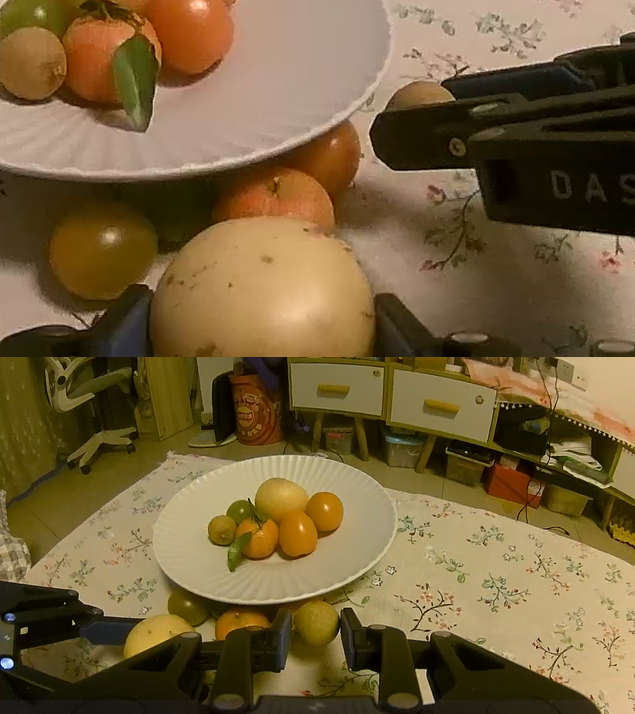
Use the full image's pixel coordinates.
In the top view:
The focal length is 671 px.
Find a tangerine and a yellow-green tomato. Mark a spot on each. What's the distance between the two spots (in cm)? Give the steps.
Tangerine: pixel (274, 196), depth ≈ 19.7 cm
Yellow-green tomato: pixel (103, 250), depth ≈ 18.3 cm
Difference in the image plane ≈ 5.0 cm
Depth difference = 19.7 - 18.3 = 1.4 cm
Distance = √(difference in the image plane² + depth difference²) = √(5.0² + 1.4²) = 5.2 cm
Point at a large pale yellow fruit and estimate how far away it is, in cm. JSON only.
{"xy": [265, 322], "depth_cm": 12.6}
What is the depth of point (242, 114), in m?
0.229
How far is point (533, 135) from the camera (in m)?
0.123
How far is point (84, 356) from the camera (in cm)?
10.7
